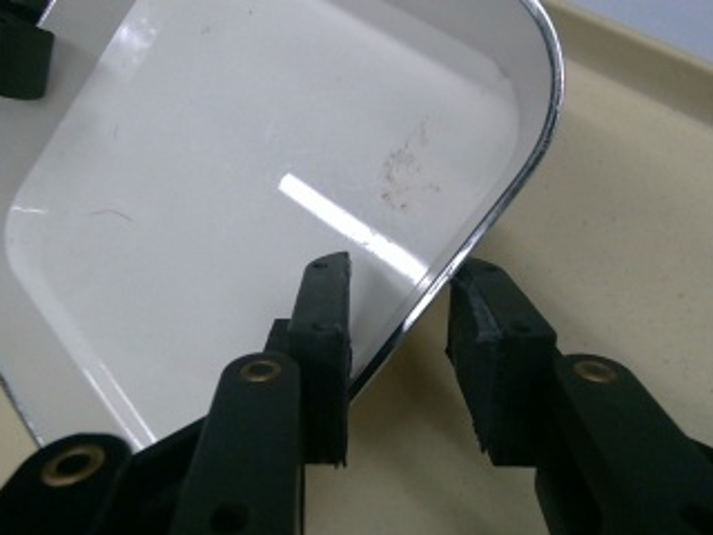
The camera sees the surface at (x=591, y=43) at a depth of 14.3 cm.
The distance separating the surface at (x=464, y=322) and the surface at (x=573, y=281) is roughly 5.5 cm.
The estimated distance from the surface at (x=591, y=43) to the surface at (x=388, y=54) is 6.9 cm.
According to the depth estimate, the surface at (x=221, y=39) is 14.7 cm from the camera.
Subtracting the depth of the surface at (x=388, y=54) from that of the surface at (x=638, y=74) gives 2.1 cm.
